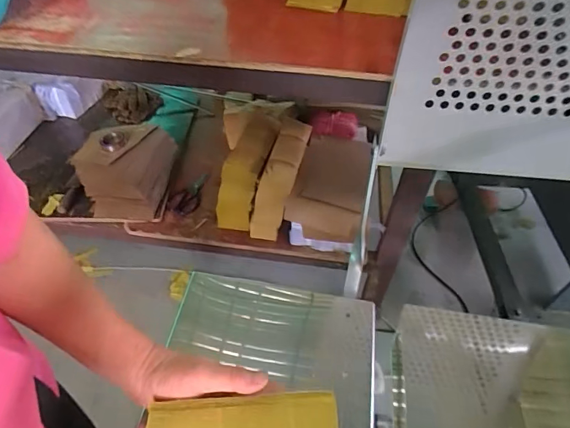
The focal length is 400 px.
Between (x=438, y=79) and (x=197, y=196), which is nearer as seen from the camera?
(x=438, y=79)

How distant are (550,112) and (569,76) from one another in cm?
5.1

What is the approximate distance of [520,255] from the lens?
1680 millimetres

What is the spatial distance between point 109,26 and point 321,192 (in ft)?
1.89

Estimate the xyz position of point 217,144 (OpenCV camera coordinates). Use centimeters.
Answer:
(-22.6, -23.3, 133.4)

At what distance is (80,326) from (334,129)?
0.96 m

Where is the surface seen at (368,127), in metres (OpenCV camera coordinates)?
(0.249, -0.262, 1.227)

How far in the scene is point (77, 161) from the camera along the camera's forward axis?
3.711 ft

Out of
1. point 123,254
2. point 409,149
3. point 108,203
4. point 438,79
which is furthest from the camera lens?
point 123,254

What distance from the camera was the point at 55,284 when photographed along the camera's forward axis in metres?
0.34

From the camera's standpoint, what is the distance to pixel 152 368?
1.146ft

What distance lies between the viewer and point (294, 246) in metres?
1.09

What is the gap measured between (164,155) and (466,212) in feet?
3.62

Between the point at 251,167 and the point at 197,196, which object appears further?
the point at 197,196

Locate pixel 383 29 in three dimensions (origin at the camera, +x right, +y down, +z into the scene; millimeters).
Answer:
(196, -368, 813)

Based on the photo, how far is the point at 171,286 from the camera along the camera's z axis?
1.36 meters

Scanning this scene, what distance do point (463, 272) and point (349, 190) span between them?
89.9 cm

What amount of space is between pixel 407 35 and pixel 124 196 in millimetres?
838

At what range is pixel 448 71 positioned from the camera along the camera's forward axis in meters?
0.54

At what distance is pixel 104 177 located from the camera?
3.586ft

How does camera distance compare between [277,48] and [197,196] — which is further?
[197,196]

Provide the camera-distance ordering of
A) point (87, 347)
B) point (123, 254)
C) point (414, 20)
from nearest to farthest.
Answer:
point (87, 347), point (414, 20), point (123, 254)

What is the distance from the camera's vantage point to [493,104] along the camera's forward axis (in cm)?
56.2
